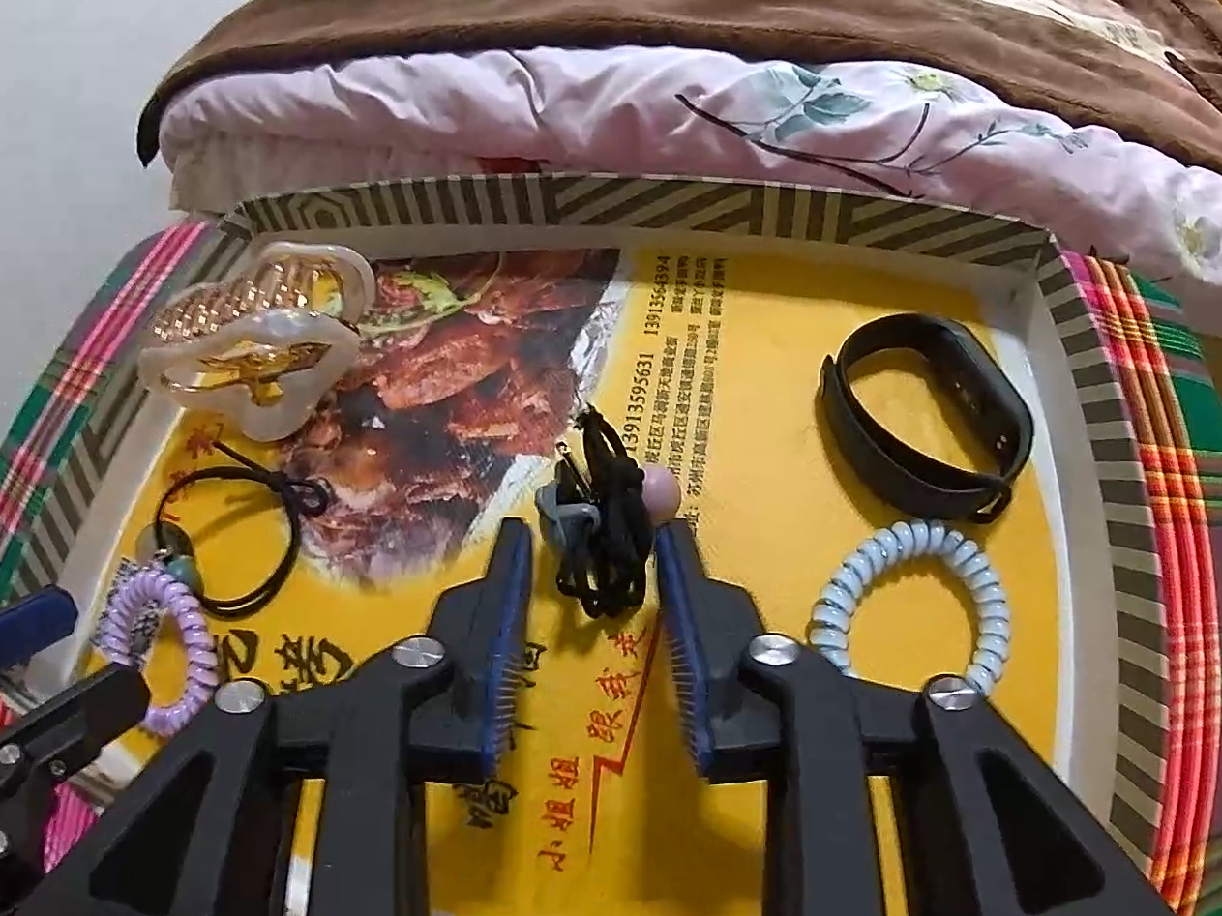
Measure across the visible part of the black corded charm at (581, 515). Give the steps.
Physical size ≈ 2.4 cm
Endpoints: (543, 522), (643, 505)
Apparent size = √((643 - 543)² + (522 - 505)²) = 101 px
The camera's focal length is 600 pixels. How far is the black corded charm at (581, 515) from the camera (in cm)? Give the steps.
Distance from the camera = focal length · physical size / apparent size = 600 · 2.4 / 101 = 14.3 cm
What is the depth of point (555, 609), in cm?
13.9
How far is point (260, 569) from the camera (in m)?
0.155
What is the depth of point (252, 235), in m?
0.236
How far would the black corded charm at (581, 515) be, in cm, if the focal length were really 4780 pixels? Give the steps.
Distance from the camera = focal length · physical size / apparent size = 4780 · 2.4 / 101 = 113.6 cm
